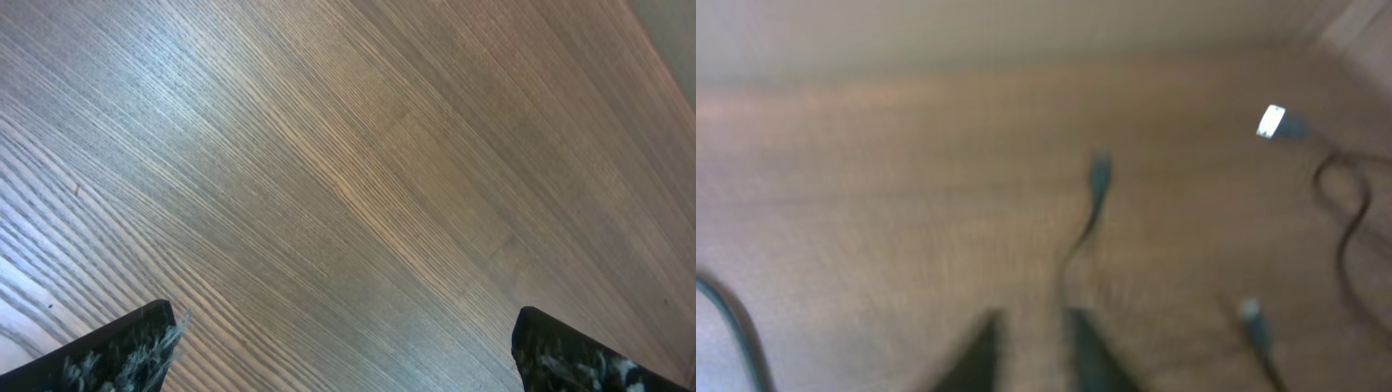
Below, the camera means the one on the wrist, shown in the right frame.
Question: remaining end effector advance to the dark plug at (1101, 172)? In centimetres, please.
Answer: 15.6 centimetres along the approach axis.

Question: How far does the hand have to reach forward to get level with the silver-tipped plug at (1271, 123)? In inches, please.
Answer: Around 8.6 inches forward.

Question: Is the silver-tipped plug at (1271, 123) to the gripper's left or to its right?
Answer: Right, I think.

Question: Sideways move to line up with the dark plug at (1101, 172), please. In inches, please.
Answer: Approximately 1.6 inches right.

